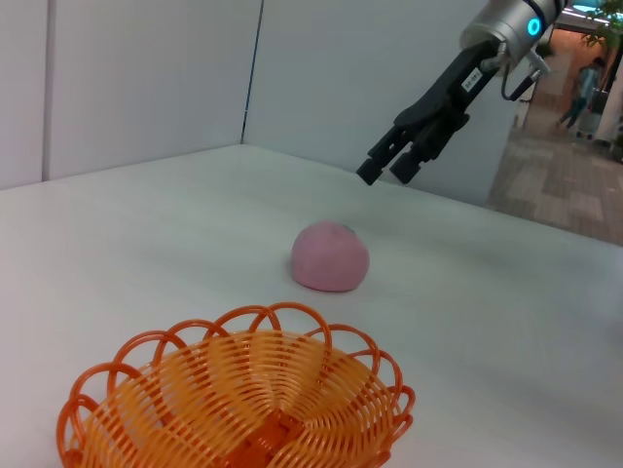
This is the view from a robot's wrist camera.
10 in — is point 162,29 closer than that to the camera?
no
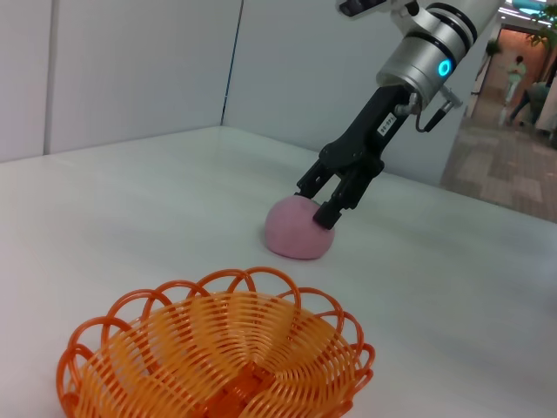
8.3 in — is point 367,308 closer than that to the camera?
no
